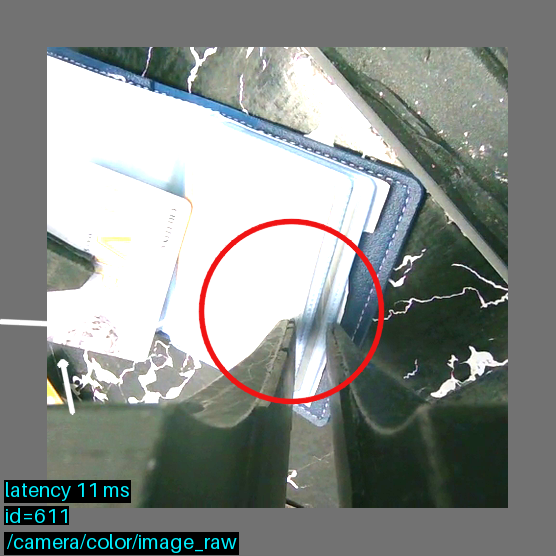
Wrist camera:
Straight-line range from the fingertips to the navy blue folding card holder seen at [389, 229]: 5 centimeters.
